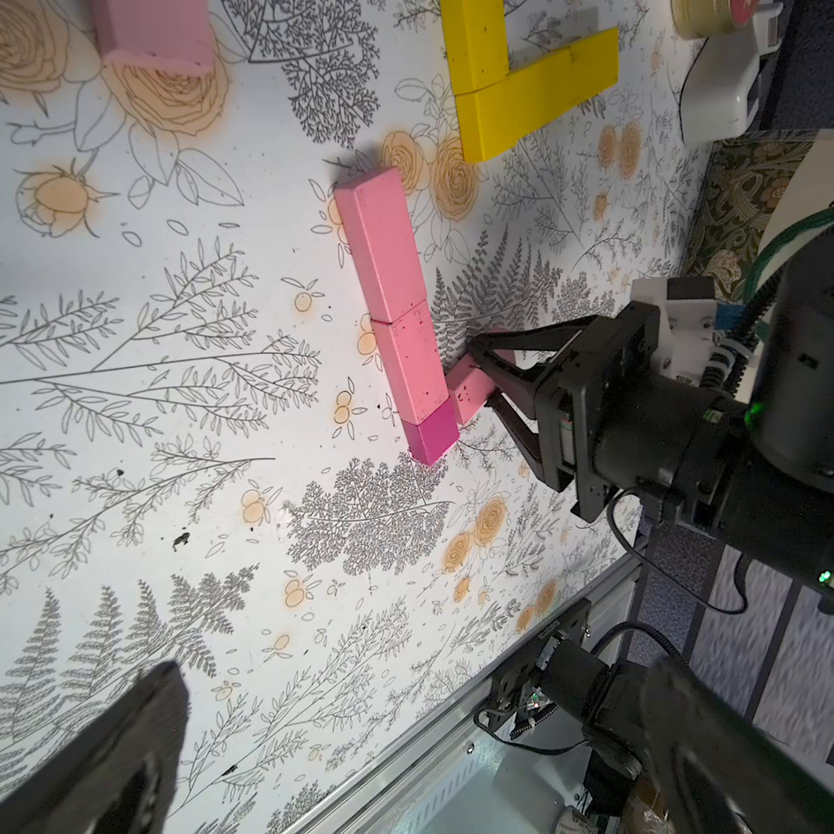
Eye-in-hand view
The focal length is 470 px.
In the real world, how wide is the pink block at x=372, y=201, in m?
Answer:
approx. 0.031 m
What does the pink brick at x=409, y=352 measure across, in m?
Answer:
approx. 0.031 m
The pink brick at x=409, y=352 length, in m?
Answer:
approx. 0.057 m
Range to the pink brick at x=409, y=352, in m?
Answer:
approx. 0.243 m
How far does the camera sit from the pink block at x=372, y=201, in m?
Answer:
approx. 0.203 m
